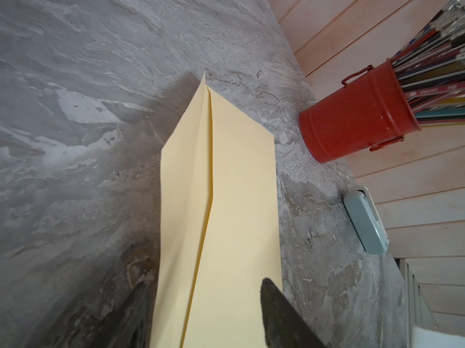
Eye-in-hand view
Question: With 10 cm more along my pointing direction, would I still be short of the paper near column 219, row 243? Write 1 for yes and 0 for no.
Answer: 0

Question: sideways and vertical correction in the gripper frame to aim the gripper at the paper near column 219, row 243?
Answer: right: 1.1 cm and down: 2.4 cm

